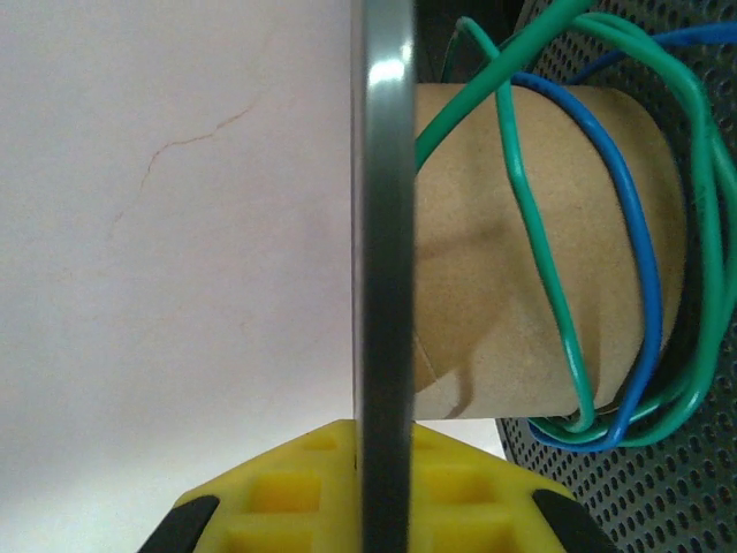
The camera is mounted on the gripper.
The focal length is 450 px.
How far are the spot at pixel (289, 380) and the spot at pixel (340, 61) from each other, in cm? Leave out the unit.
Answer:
22.9
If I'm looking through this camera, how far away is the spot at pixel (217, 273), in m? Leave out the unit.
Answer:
0.308
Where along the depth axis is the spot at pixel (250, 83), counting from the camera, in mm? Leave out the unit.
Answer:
314
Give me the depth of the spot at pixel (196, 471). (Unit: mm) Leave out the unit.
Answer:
304
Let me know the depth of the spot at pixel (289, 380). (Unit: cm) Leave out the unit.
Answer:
31.5
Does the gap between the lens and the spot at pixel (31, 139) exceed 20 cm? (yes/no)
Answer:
yes
